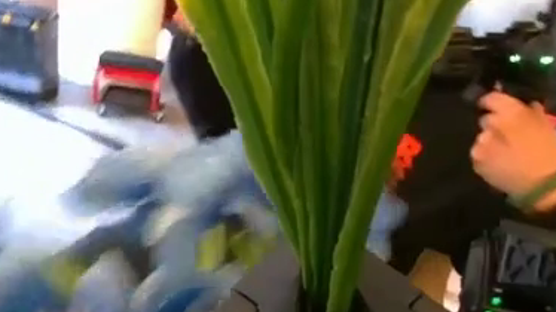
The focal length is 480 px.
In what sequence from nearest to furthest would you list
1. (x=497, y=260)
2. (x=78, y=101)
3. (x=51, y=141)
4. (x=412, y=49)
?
(x=412, y=49)
(x=497, y=260)
(x=51, y=141)
(x=78, y=101)

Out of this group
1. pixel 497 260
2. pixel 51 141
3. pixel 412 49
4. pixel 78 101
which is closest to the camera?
pixel 412 49

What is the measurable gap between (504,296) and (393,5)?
398 millimetres

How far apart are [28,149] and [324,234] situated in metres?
2.801

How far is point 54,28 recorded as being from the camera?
3133 mm

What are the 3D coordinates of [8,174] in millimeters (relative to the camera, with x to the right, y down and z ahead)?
(-1295, 90, 2271)

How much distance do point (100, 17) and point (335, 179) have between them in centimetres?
360.0

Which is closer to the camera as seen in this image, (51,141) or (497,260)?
(497,260)

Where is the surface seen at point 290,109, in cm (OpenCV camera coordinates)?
(0.2, -0.7, 7.8)

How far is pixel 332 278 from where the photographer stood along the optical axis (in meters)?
0.081

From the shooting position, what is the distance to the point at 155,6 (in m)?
3.471

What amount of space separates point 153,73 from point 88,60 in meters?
0.588

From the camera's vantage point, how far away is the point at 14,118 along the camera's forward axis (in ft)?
9.300

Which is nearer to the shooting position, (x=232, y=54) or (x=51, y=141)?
(x=232, y=54)

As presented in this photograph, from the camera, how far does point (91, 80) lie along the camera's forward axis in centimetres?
352.1

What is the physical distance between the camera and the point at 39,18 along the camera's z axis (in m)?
2.983

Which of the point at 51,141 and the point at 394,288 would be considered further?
the point at 51,141

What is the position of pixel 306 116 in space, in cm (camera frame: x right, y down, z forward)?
(0.5, -0.6, 7.8)

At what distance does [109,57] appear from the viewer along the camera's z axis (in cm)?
319.1

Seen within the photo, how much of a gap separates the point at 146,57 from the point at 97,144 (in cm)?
79.7

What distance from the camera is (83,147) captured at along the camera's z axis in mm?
2697

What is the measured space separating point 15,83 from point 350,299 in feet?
11.439

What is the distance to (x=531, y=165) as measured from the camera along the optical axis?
44.0 cm
